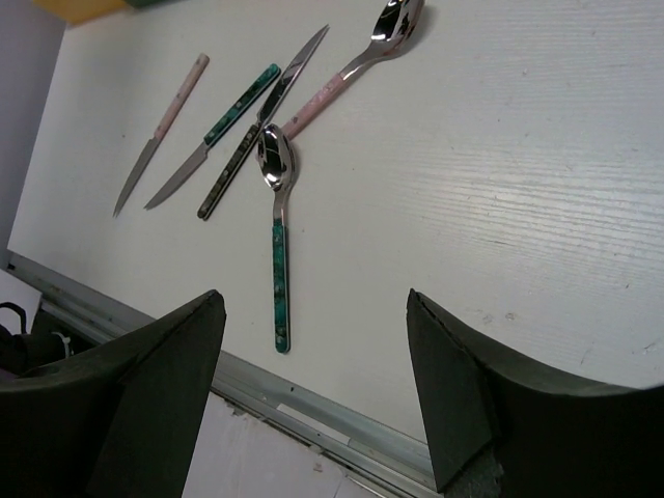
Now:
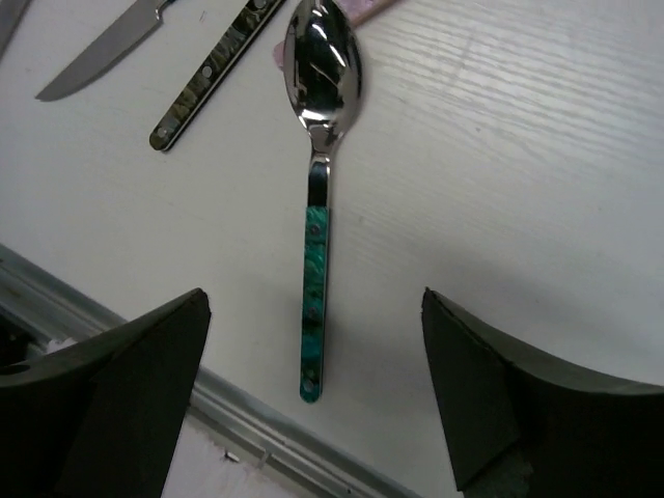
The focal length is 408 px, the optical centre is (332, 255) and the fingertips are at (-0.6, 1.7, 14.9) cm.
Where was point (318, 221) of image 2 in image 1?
[278, 233]
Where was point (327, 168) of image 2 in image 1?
[282, 205]
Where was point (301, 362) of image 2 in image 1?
[274, 324]
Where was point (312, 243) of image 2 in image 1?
[276, 246]
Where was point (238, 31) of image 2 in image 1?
[240, 151]
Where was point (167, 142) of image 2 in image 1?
[206, 213]
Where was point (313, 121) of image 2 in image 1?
[273, 182]
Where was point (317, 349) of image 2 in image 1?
[283, 312]
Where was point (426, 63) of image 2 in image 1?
[327, 145]
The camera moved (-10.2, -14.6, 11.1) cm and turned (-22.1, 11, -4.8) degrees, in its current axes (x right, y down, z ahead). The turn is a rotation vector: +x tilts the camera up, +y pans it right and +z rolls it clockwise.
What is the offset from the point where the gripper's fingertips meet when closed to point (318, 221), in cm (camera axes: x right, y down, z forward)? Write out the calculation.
Match in image 1: (278, 233)
Lens distortion: small
Without the rotation = (278, 233) rotated by (22.1, -11, 4.8) degrees = (193, 48)
Parallax in y = 48 - 221 = -173 px
Pixels from centre = 48 - 255 = -207 px
Depth = (focal length · move down - pixels from centre · move ahead) / parallax = (408 · (-14.6) - (-207) · 11.1) / (-173) = (-5956.8 - (-2297.7)) / (-173) = -3659.1 / (-173) = 21.2 cm
Right of the camera = (x - centre x) · depth / focal length = (318 - 332) · 21.2 / 408 = -0.7 cm
Down from the camera = (y - centre y) · depth / focal length = (221 - 255) · 21.2 / 408 = -1.8 cm
Offset = (right, down, depth) - fingertips = (-0.7, -1.8, 21.2) - (-0.6, 1.7, 14.9) = (-0.1, -3.5, 6.3) cm
If I closed now, would that point be between the fingertips? no
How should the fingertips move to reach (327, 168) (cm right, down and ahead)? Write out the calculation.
Match in image 1: (282, 205)
Lens distortion: small
Without the rotation = (282, 205) rotated by (22.1, -11, 4.8) degrees = (198, 12)
Parallax in y = 12 - 168 = -156 px
Pixels from centre = 12 - 255 = -243 px
Depth = (focal length · move down - pixels from centre · move ahead) / parallax = (408 · (-14.6) - (-243) · 11.1) / (-156) = (-5956.8 - (-2697.3)) / (-156) = -3259.5 / (-156) = 20.9 cm
Right of the camera = (x - centre x) · depth / focal length = (327 - 332) · 20.9 / 408 = -0.3 cm
Down from the camera = (y - centre y) · depth / focal length = (168 - 255) · 20.9 / 408 = -4.5 cm
Offset = (right, down, depth) - fingertips = (-0.3, -4.5, 20.9) - (-0.6, 1.7, 14.9) = (0.3, -6.2, 6.0) cm
If I closed now, would that point be between the fingertips? no
